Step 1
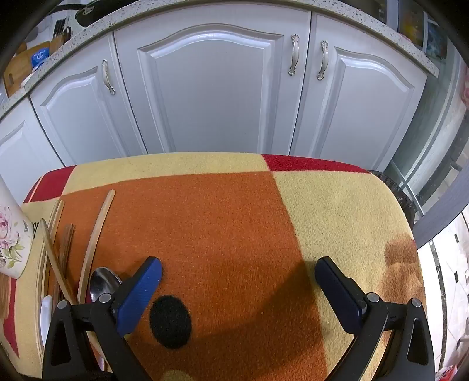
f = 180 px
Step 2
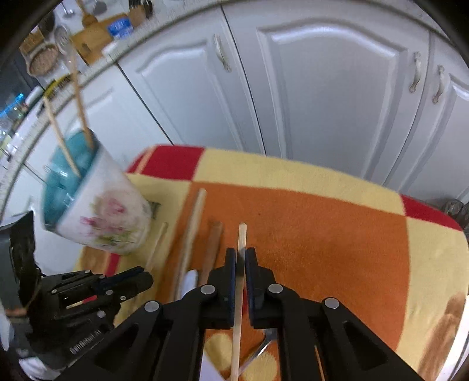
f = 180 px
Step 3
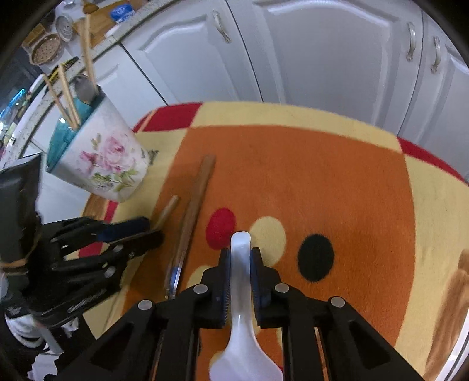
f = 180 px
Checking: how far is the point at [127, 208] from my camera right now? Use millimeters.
roughly 205 millimetres
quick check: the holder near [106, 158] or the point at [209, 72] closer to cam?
the holder near [106, 158]
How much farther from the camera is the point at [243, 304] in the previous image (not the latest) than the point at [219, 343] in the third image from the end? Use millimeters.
55 millimetres
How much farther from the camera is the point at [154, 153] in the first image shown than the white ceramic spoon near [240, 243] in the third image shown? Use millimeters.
384 millimetres
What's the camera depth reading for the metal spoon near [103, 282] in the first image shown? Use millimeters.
roughly 81 millimetres
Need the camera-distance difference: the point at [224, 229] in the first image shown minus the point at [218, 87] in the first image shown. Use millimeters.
roughly -225 millimetres
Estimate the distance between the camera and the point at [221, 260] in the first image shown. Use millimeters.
roughly 115 millimetres
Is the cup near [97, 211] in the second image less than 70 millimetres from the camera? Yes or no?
no
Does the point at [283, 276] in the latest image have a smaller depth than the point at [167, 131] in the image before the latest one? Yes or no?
yes
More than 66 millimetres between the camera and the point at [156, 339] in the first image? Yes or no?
yes
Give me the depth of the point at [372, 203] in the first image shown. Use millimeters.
roughly 140 millimetres
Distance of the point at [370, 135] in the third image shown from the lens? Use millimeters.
roughly 137 millimetres
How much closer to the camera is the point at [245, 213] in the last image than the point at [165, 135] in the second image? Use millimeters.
582 millimetres
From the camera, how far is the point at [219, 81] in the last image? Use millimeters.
roughly 484 millimetres
